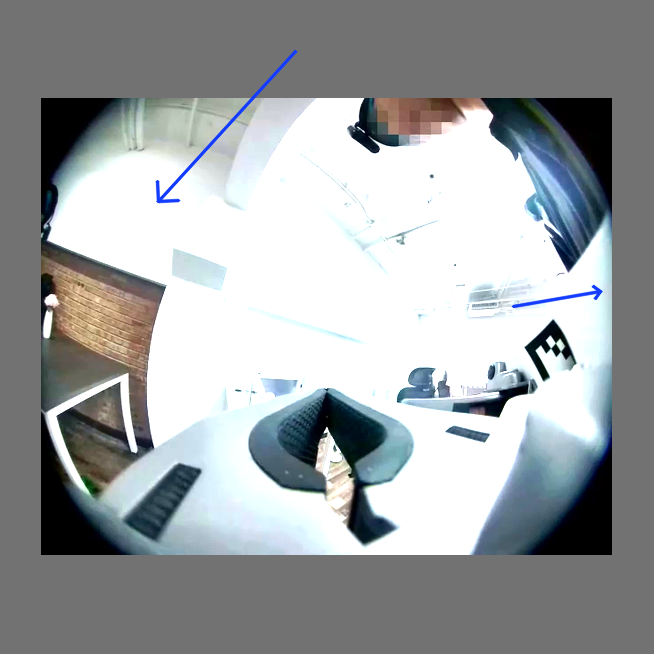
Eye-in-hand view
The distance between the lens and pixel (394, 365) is 2.93 meters.
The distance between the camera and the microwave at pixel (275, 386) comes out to 0.81 meters.
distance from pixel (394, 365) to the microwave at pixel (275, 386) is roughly 2.94 meters
